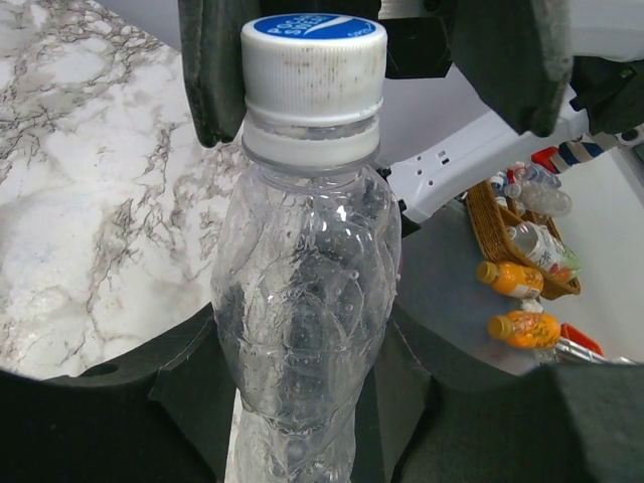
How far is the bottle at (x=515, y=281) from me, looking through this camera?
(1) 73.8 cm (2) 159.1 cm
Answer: 1
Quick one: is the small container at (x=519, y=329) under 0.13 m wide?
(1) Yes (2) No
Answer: 1
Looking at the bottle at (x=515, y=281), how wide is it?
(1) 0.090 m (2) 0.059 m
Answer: 2
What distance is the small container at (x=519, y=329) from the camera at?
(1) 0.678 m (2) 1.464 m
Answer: 1
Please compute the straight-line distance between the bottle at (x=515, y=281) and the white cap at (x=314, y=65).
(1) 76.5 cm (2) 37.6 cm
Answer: 1
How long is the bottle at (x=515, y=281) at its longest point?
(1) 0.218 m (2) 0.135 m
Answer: 2
